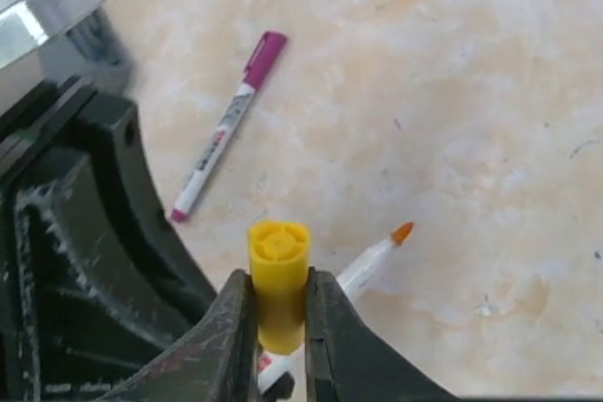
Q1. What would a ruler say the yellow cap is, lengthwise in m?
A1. Around 0.03 m.

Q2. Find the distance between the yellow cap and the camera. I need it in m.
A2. Around 0.13 m.

